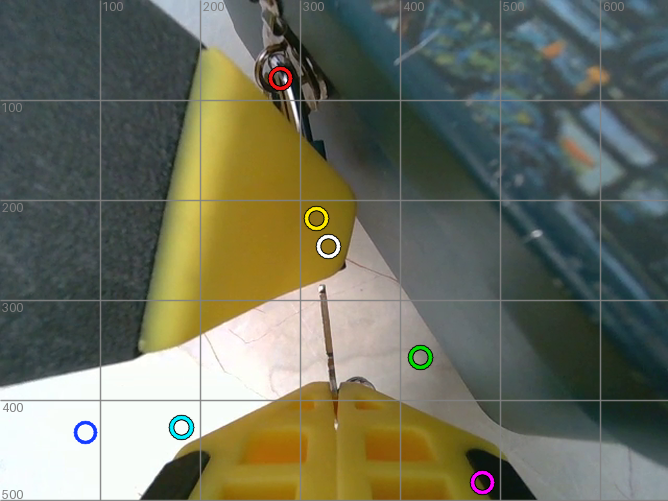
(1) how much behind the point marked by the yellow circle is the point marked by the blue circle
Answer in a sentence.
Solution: Depth difference is 85 millimeters.
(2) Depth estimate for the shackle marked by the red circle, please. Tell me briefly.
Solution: Depth: 80 millimeters.
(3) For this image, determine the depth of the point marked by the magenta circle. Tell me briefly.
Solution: Maybe 56 millimeters.
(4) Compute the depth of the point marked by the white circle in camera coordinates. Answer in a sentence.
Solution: The depth is 72 millimeters.
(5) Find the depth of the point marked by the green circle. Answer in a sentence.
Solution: The camera is 121 millimeters from the point marked by the green circle.
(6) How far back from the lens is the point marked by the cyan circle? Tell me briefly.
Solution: Estimated at 139 millimeters.
